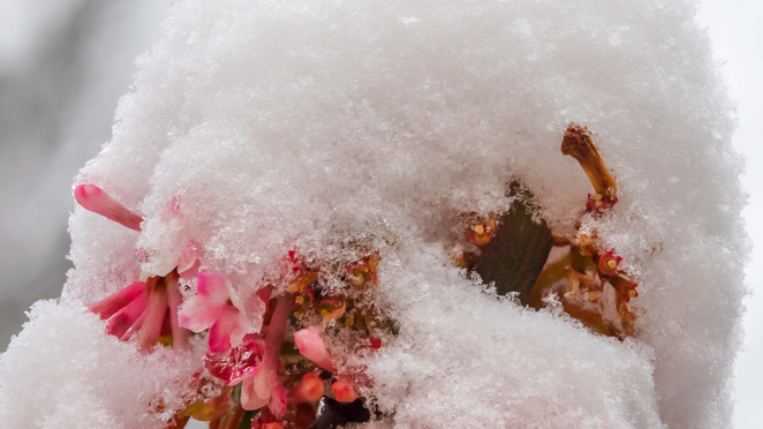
From where this photo was taken, how far away is the pink flower at [267, 364]? Don't use digits.

Four inches.

